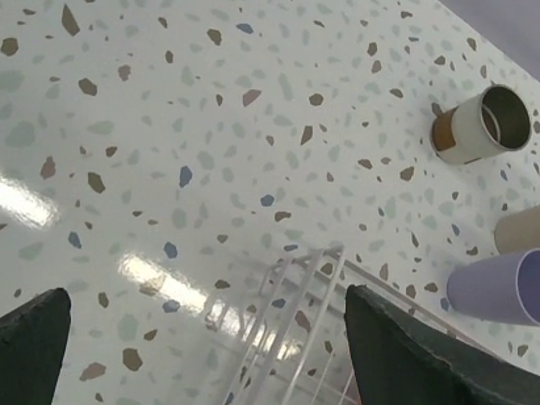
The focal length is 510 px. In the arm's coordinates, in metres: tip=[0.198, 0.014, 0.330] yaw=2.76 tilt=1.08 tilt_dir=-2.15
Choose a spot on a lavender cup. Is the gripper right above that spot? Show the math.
Lavender cup: at (511, 287)
Where the gripper would land: (93, 310)
Error right in the picture ≈ 0.382 m
Error up in the picture ≈ 0.022 m
Picture right, in the arm's axes = (cos(yaw), sin(yaw)) = (cos(2.76), sin(2.76)) = (-0.928, 0.372)
Picture up, in the arm's axes = (-sin(yaw), cos(yaw)) = (-0.372, -0.928)
Move = error right × picture right + error up × picture up = 0.382 × (-0.928, 0.372) + 0.022 × (-0.372, -0.928) = (-0.363, 0.122) m
New position = tip + move = (0.198, 0.014) + (-0.363, 0.122) = (-0.165, 0.136) m
Length of the move = √((-0.363)² + 0.122²) = 0.383 m
Lined up (within 0.02 m)? 0.383 ≥ 0.02, so no
